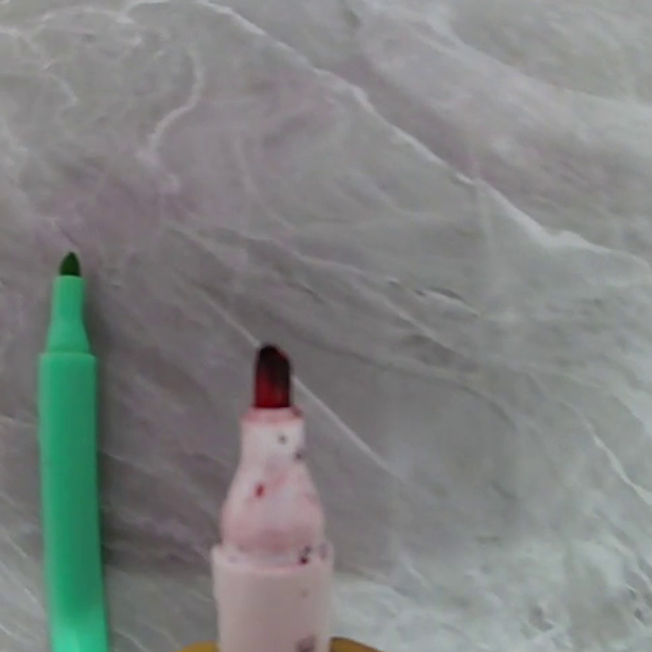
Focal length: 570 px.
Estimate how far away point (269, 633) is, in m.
0.063
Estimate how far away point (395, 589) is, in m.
0.136
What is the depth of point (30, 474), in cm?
14.0
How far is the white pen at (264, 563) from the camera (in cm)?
6.7
